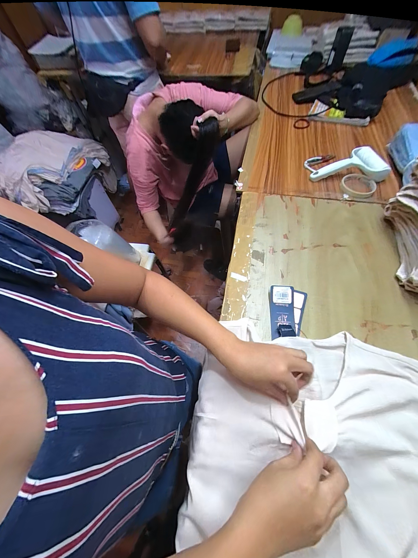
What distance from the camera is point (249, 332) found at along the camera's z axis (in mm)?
372

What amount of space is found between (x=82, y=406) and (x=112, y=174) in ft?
6.21

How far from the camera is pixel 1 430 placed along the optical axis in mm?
125

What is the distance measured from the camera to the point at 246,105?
726mm

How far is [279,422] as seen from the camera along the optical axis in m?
0.28

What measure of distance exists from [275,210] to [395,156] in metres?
0.42

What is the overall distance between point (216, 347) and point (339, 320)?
258mm

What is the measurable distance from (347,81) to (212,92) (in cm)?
49.7

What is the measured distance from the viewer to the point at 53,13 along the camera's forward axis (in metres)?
1.11

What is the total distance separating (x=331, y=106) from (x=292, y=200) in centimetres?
55.2

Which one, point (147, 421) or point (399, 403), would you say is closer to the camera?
point (147, 421)

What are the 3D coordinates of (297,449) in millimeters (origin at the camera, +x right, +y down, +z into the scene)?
(108, 207, 245)

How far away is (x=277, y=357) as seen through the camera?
26.4 cm

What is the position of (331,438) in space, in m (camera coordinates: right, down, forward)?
(0.159, 0.207, 0.262)

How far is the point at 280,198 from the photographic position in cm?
53.9

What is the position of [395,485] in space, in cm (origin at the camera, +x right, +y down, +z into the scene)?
(24.5, 27.1, 26.5)

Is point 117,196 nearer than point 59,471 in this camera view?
No

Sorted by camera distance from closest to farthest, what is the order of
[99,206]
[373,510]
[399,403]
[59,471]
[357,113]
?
[59,471]
[373,510]
[399,403]
[357,113]
[99,206]

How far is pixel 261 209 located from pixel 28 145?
4.905 ft

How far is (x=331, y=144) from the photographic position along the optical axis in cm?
73.4

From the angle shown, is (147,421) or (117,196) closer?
(147,421)

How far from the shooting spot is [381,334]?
0.36 meters

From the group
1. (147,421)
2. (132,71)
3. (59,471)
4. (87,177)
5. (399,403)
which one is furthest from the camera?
(87,177)
